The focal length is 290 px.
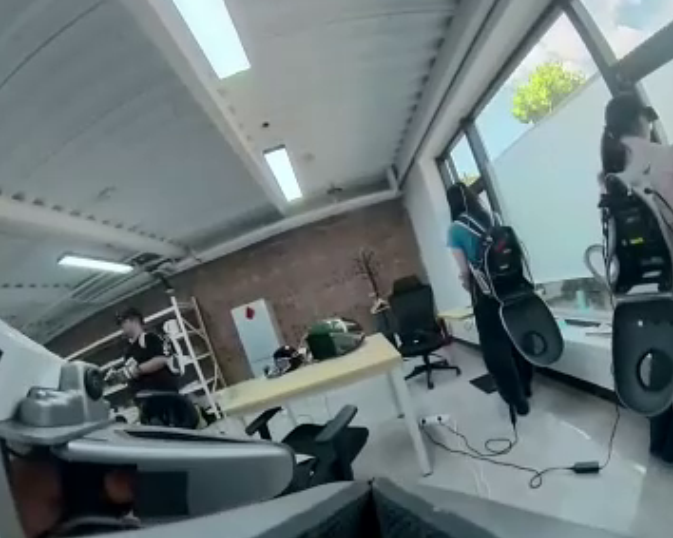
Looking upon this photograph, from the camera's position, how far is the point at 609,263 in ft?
2.830

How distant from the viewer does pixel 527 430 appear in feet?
4.285

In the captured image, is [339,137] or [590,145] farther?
[339,137]

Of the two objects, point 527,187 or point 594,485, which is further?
point 527,187

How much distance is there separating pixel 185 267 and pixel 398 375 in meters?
4.236

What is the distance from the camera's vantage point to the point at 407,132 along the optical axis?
3.365m

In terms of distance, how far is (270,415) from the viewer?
4.541ft

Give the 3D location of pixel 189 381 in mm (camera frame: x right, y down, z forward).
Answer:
(-2372, 1648, 4087)

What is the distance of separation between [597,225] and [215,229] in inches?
179.38

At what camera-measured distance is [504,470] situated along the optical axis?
105.9 cm

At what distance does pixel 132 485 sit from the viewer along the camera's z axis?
81mm

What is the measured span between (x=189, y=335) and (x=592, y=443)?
495.2 cm

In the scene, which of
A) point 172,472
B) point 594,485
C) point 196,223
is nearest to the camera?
point 172,472

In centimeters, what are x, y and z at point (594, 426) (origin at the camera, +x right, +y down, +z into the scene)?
(144.5, 80.4, 105.8)

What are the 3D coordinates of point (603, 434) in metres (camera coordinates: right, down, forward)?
(1.428, 0.801, 0.966)

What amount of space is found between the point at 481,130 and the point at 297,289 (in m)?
3.256

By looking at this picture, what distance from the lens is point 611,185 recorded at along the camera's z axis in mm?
795

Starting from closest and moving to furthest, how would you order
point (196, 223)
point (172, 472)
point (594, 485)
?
point (172, 472) < point (594, 485) < point (196, 223)

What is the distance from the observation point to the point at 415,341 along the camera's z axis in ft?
9.346

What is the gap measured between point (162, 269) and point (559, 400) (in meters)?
5.259

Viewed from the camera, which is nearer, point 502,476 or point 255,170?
point 502,476

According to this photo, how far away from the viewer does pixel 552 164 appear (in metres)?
1.842

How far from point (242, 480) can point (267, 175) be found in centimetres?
330.9
